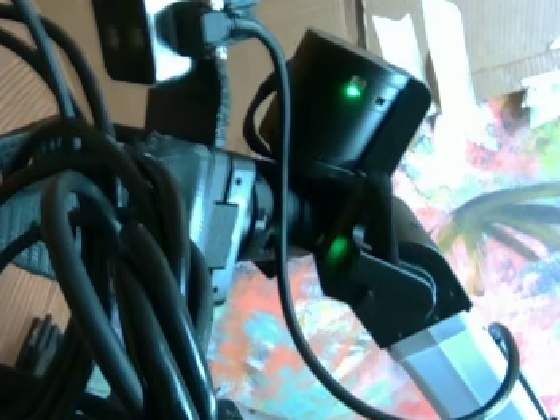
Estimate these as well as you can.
distance the spot at (482, 91) and the spot at (209, 212)
1: 768 millimetres
2: 546 millimetres
3: 1081 millimetres
Answer: 1
What depth would a depth sensor at the camera report for the spot at (285, 408)?
1: 2134 millimetres
2: 1225 millimetres
Answer: 2
How far away does the spot at (513, 91) sit from the point where this was shot?
1: 1722 millimetres
2: 876 millimetres
Answer: 2
How far is the spot at (471, 403) to the spot at (285, 408)?
1: 263 millimetres
2: 1798 millimetres
3: 499 millimetres
4: 948 millimetres
Answer: 4
How much farther from the camera is the spot at (471, 403) than the spot at (209, 212)?
1: 239 millimetres
2: 149 millimetres
Answer: 2
the depth at the spot at (271, 371)?
1: 1163 millimetres
2: 615 millimetres
Answer: 1
Give the depth of the spot at (482, 91) relative to the camera.
1: 1913 millimetres
2: 1289 millimetres
3: 868 millimetres
Answer: 3
